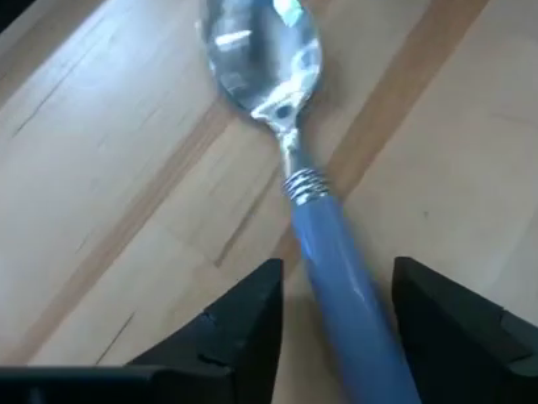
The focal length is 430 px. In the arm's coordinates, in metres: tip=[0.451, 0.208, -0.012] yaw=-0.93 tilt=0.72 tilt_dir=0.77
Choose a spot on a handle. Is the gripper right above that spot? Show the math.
Handle: at (382, 391)
Spot straight below the gripper: (343, 279)
Offset right in the picture ≈ 0.007 m
Offset up in the picture ≈ -0.025 m
Picture right, in the arm's axes = (cos(yaw), sin(yaw)) = (cos(-0.93), sin(-0.93)) = (0.598, -0.802)
Picture up, in the arm's axes = (-sin(yaw), cos(yaw)) = (0.802, 0.598)
Move = offset right × picture right + offset up × picture up = 0.007 × (0.598, -0.802) + (-0.025) × (0.802, 0.598) = (-0.016, -0.021) m
New position = tip + move = (0.451, 0.208) + (-0.016, -0.021) = (0.435, 0.187) m
Length of the move = √((-0.016)² + (-0.021)²) = 0.026 m
Lined up (within 0.02 m)? 0.026 ≥ 0.02, so no
